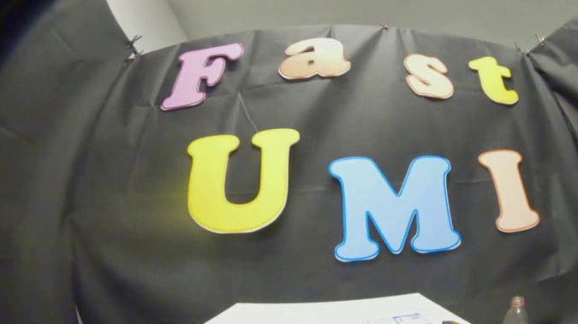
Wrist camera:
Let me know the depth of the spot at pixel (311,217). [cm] ~71.1 cm
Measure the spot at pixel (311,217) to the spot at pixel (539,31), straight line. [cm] ~214.8 cm
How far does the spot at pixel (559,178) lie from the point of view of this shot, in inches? ~25.0 in
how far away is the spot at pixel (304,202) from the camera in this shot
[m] ~0.730 m
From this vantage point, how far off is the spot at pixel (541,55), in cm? ~86.4 cm
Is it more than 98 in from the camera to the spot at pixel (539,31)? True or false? false
